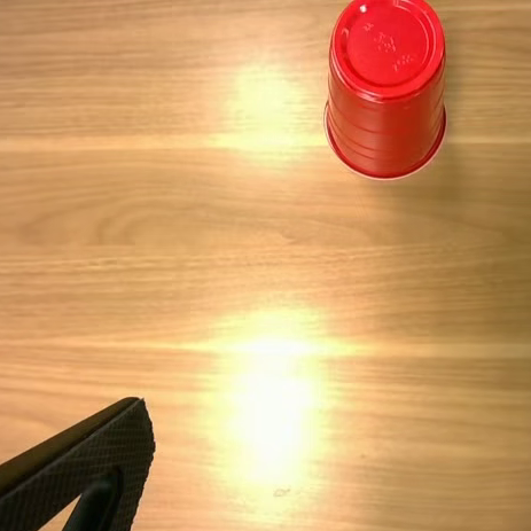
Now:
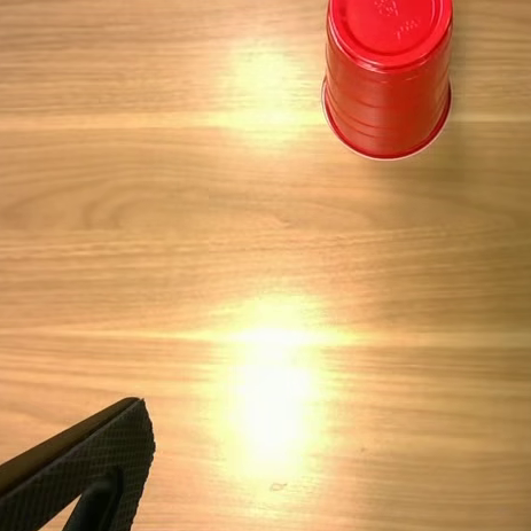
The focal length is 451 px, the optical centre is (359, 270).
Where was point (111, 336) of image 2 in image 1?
[122, 347]
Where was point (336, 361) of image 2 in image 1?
[337, 371]
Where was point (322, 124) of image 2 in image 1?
[325, 145]
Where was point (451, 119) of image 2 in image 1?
[446, 141]
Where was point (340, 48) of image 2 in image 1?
[341, 80]
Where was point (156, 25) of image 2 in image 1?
[168, 53]
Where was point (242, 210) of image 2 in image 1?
[248, 227]
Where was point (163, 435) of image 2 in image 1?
[168, 442]
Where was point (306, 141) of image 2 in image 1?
[309, 162]
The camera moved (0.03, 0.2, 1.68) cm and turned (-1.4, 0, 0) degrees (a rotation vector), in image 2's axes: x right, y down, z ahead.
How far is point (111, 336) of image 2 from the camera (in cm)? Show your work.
Match in image 1: (122, 347)
Lens distortion: small
Corrected for the turn = (122, 347) rotated by (1.4, 0, 0) degrees = (123, 336)
Shift in x = 123 − 111 = 12 px
Pixels from centre = 123 − 359 = -236 px
Depth = (focal length × move right − pixels from centre × move ahead) / shift = (451 × 0.03 − (-236) × 1.68) / 12 = (13.53 − (-396.48)) / 12 = 410.01 / 12 = 34.2 cm
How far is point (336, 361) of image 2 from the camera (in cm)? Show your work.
Match in image 1: (337, 371)
Lens distortion: small
Corrected for the turn = (337, 371) rotated by (1.4, 0, 0) degrees = (337, 359)
Shift in y = 359 − 361 = -2 px, too small to triangulate
Depth ≈ 33.1 cm
